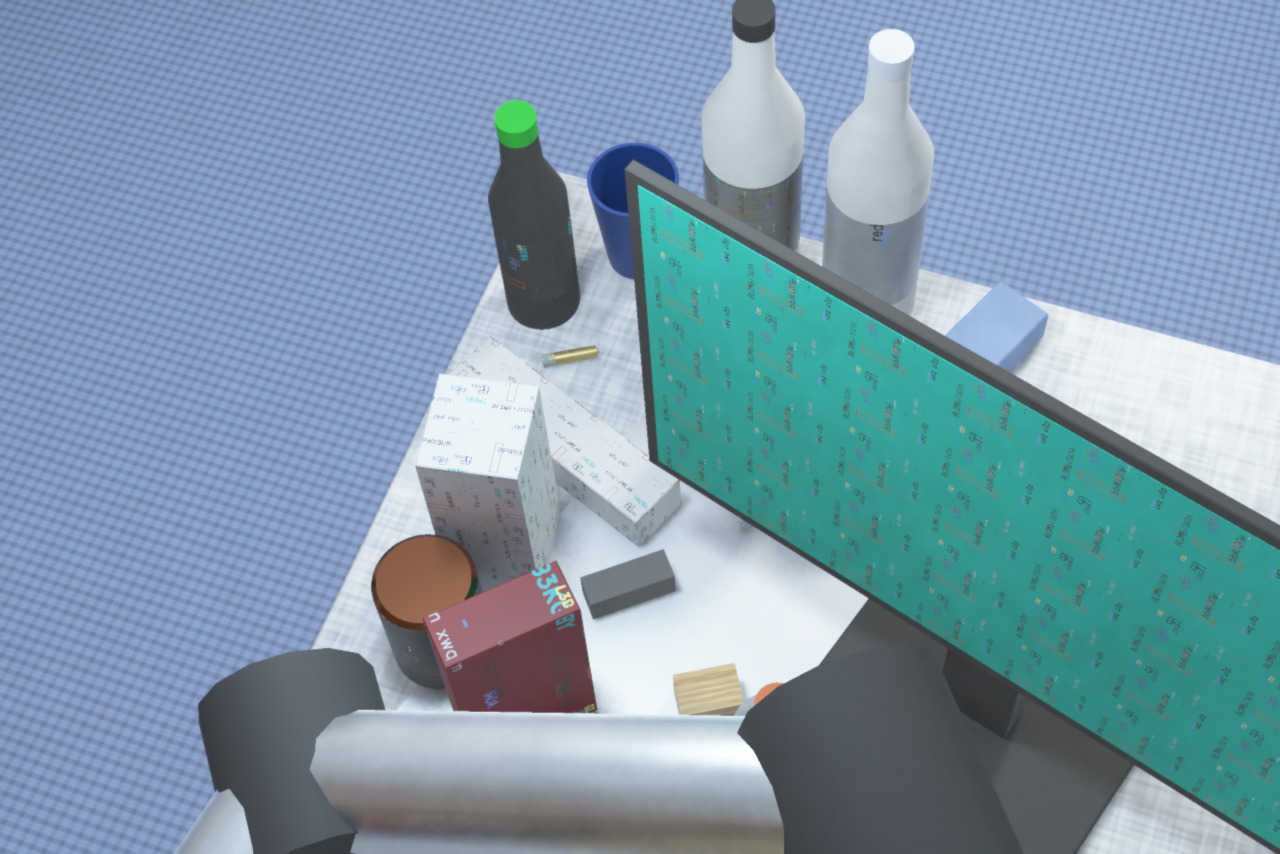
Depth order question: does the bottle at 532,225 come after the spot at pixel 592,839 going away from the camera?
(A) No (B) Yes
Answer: (B) Yes
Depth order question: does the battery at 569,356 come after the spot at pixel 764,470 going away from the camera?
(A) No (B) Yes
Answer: (B) Yes
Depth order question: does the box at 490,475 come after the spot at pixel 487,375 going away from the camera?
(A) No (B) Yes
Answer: (A) No
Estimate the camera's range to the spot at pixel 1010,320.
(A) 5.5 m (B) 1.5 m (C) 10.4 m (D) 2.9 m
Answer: (B) 1.5 m
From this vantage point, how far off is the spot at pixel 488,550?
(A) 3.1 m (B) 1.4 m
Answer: (B) 1.4 m
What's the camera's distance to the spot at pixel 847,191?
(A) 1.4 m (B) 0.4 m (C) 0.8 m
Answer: (A) 1.4 m
